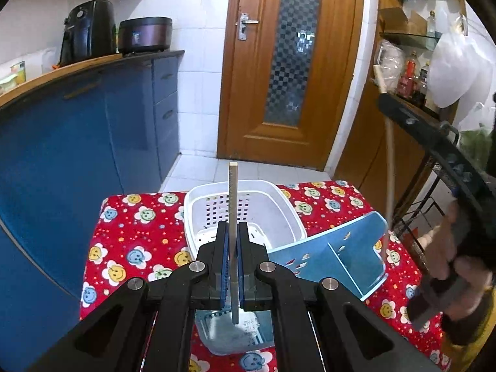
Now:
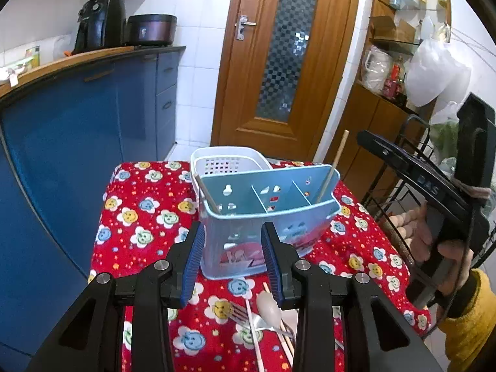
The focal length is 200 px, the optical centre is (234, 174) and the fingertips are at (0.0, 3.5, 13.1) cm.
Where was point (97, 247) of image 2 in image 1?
[83, 310]
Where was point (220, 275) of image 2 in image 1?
[229, 348]
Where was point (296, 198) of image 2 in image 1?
[330, 263]
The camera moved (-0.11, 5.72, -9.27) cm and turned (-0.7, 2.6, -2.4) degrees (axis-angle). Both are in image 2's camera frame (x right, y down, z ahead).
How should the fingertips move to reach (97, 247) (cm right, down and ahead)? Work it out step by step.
Match in image 1: (83, 310)
Lens distortion: too large to triangulate
Depth by eye ≈ 24.8 cm
Right of the camera ≈ -21.8 cm
Down from the camera ≈ 11.7 cm
From the fingertips = (right, down, depth) - fingertips = (-21.8, 11.7, 24.8) - (0.0, 3.5, 13.1) = (-21.8, 8.2, 11.7) cm
If I closed now, would that point be between the fingertips? no
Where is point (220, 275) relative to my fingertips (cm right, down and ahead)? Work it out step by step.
Match in image 1: (229, 348)
Lens distortion: too large to triangulate
Depth by eye ≈ 25.1 cm
Right of the camera ≈ -2.0 cm
Down from the camera ≈ 13.9 cm
From the fingertips = (right, down, depth) - fingertips = (-2.0, 13.9, 25.1) - (0.0, 3.5, 13.1) = (-2.0, 10.4, 12.0) cm
If I closed now, would that point be between the fingertips? no
